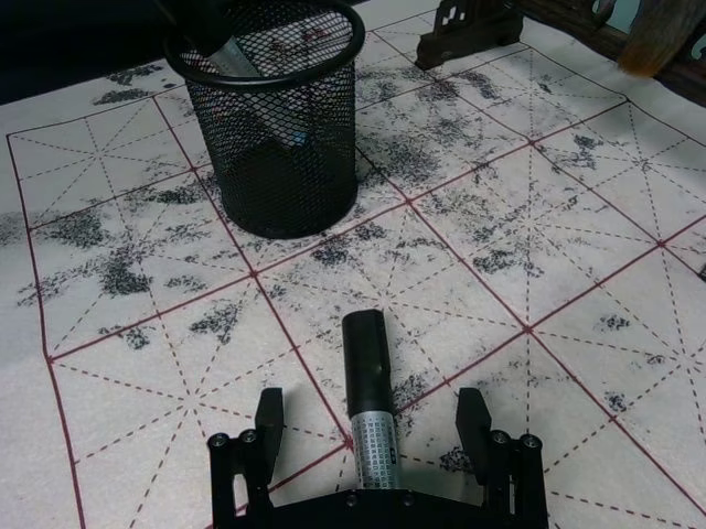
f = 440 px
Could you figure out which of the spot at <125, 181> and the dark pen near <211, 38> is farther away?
The spot at <125, 181>.
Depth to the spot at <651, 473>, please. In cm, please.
17.0 centimeters.
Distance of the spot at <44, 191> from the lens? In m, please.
0.265 meters.
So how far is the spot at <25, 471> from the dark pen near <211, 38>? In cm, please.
19.9 centimeters.
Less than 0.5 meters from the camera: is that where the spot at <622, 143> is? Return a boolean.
True
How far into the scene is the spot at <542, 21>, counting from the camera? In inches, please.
11.8 inches.
